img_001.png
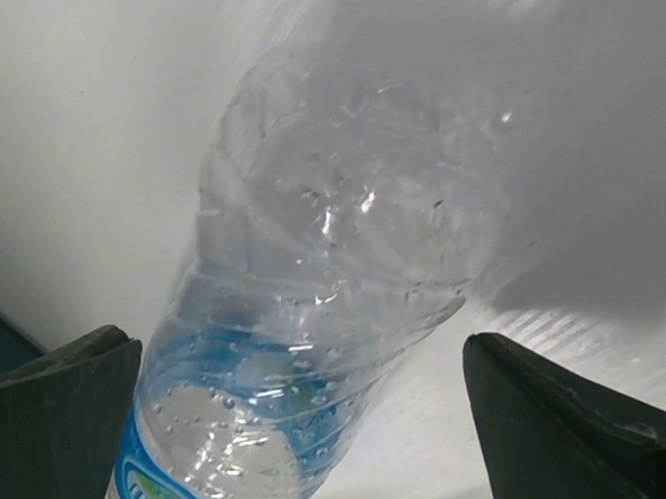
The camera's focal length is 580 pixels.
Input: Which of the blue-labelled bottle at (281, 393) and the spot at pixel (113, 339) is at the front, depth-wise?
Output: The spot at pixel (113, 339).
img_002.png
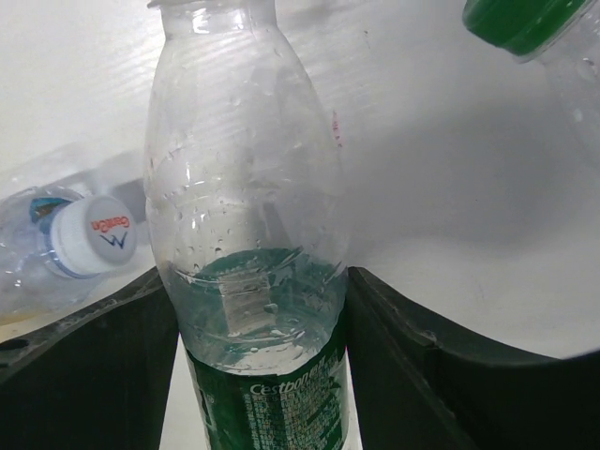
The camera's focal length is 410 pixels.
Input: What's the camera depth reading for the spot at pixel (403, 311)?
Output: Approx. 99 millimeters.
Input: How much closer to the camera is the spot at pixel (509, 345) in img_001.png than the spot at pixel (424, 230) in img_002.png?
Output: 39 millimeters.
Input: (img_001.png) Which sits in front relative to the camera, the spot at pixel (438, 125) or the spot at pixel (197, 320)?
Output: The spot at pixel (438, 125).
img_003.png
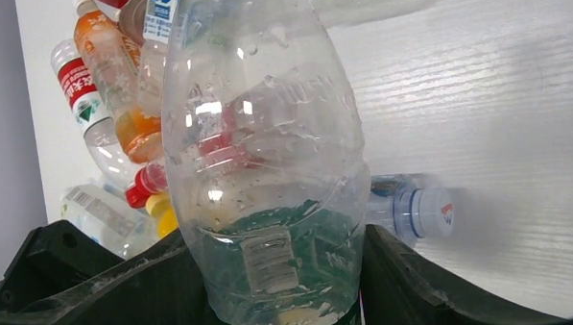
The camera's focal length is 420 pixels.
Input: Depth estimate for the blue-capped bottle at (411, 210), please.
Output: Approx. 269 millimeters.
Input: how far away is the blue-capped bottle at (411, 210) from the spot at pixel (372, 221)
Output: Approx. 40 millimeters.
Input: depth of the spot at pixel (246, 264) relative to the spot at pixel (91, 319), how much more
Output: Approx. 50 millimeters.
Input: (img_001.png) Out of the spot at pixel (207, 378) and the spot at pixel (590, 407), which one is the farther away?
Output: The spot at pixel (207, 378).
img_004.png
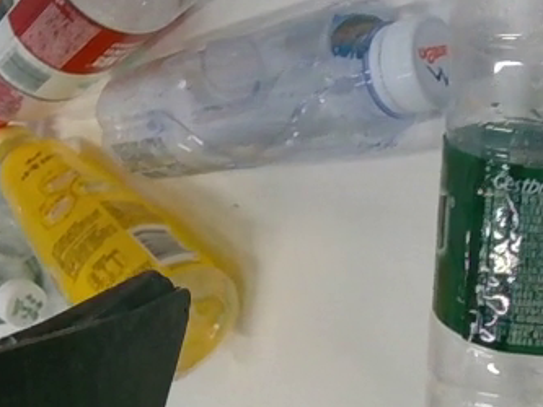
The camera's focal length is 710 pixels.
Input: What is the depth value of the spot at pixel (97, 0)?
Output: Approx. 320 millimeters.
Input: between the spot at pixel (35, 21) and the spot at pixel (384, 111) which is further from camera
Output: The spot at pixel (35, 21).
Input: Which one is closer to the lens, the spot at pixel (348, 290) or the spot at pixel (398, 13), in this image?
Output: The spot at pixel (398, 13).
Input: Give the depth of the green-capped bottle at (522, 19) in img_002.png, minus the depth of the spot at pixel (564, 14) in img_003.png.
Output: -145 millimeters.
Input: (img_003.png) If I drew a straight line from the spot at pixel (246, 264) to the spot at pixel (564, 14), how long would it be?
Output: Approx. 244 millimeters.
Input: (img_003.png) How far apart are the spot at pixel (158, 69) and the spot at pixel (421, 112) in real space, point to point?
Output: Approx. 240 millimeters.
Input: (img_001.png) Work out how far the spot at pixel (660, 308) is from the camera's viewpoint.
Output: Approx. 143 millimeters.
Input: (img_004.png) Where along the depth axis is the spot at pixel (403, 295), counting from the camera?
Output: Approx. 299 millimeters.
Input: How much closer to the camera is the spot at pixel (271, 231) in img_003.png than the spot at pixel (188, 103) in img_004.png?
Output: 188 millimeters.
